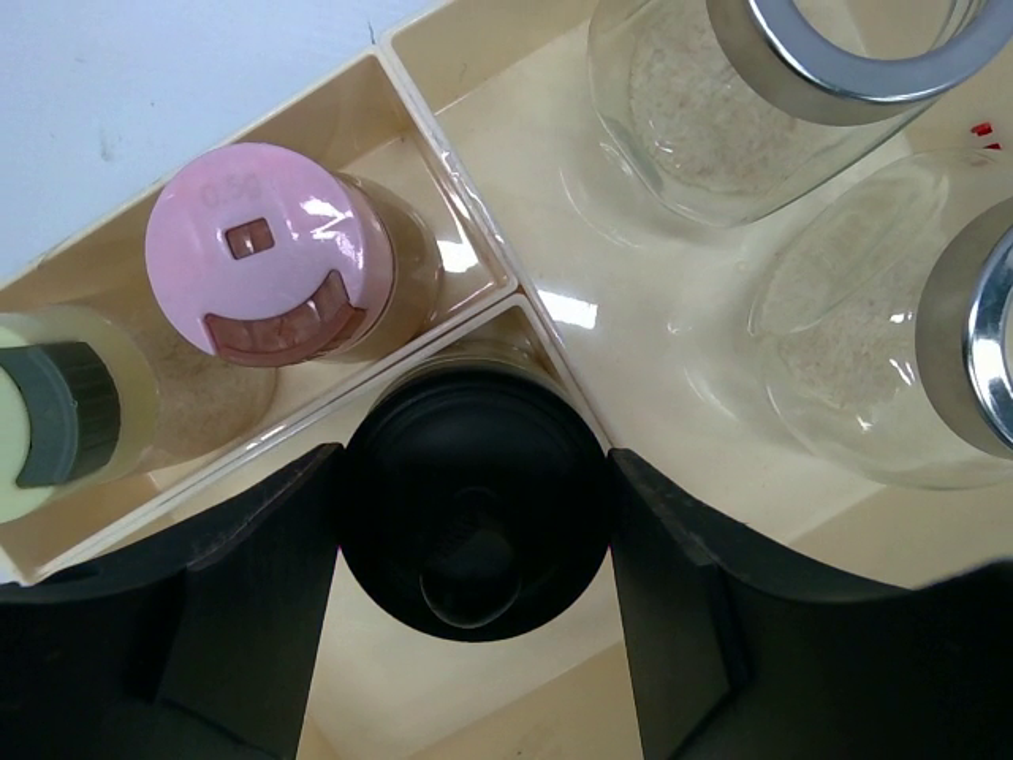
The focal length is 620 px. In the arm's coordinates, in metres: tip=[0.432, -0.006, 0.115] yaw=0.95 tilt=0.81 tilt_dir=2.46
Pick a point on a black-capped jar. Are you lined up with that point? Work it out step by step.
Black-capped jar: at (475, 507)
Spot straight below the gripper: (476, 460)
Gap right in the picture: about -0.001 m
Gap up in the picture: about -0.001 m
Picture right, in the arm's axes = (cos(yaw), sin(yaw)) = (cos(0.95), sin(0.95)) = (0.582, 0.813)
Picture up, in the arm's axes = (-sin(yaw), cos(yaw)) = (-0.813, 0.582)
Move = gap right * picture right + gap up * picture up = -0.001 * (0.582, 0.813) + (-0.001) * (-0.813, 0.582) = (0.000, -0.001) m
Goal = tip + move = (0.432, -0.006) + (0.000, -0.001) = (0.432, -0.007) m
Length of the move = sqrt(0.000^2 + (-0.001)^2) = 0.001 m
Lined up (within 0.02 m)? 0.001 < 0.02, so yes
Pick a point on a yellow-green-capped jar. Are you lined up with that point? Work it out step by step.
Yellow-green-capped jar: at (56, 420)
Spot straight below the gripper: (476, 460)
Gap right in the picture: about -0.090 m
Gap up in the picture: about 0.012 m
Picture right, in the arm's axes = (cos(yaw), sin(yaw)) = (cos(0.95), sin(0.95)) = (0.582, 0.813)
Picture up, in the arm's axes = (-sin(yaw), cos(yaw)) = (-0.813, 0.582)
Move = gap right * picture right + gap up * picture up = -0.090 * (0.582, 0.813) + 0.012 * (-0.813, 0.582) = (-0.062, -0.066) m
Goal = tip + move = (0.432, -0.006) + (-0.062, -0.066) = (0.370, -0.072) m
Length of the move = sqrt((-0.062)^2 + (-0.066)^2) = 0.091 m
Lined up (within 0.02 m)? 0.091 >= 0.02, so no
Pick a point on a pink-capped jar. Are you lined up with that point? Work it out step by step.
Pink-capped jar: at (261, 246)
Spot straight below the gripper: (476, 460)
Gap right in the picture: about -0.044 m
Gap up in the picture: about 0.048 m
Picture right, in the arm's axes = (cos(yaw), sin(yaw)) = (cos(0.95), sin(0.95)) = (0.582, 0.813)
Picture up, in the arm's axes = (-sin(yaw), cos(yaw)) = (-0.813, 0.582)
Move = gap right * picture right + gap up * picture up = -0.044 * (0.582, 0.813) + 0.048 * (-0.813, 0.582) = (-0.065, -0.008) m
Goal = tip + move = (0.432, -0.006) + (-0.065, -0.008) = (0.367, -0.014) m
Length of the move = sqrt((-0.065)^2 + (-0.008)^2) = 0.065 m
Lined up (within 0.02 m)? 0.065 >= 0.02, so no
